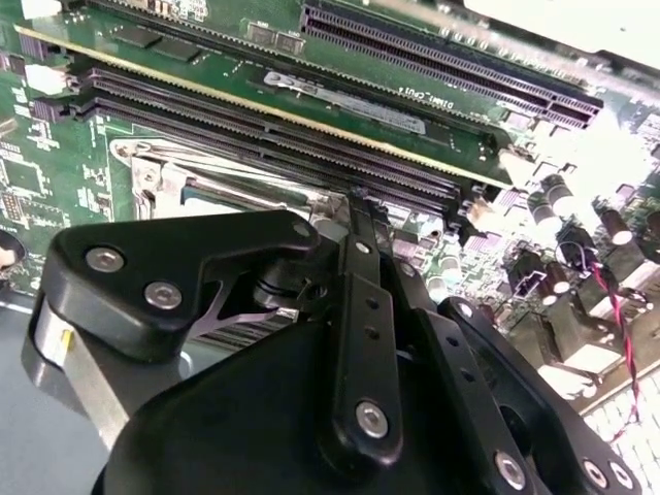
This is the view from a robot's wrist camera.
distance camera pixel (393, 394)
A) 3.3 centimeters
B) 6.8 centimeters
B
How distant is pixel (526, 108) from pixel (80, 88)?
A) 24.1 centimeters
B) 13.8 centimeters
B
In this image, is pixel (508, 56) over 7 centimeters away from the camera?
A) No
B) Yes
B
Give the depth of pixel (556, 364) relative to the camera.
A) 7.7 centimeters
B) 35.7 centimeters
C) 16.6 centimeters
D) 3.6 centimeters
C
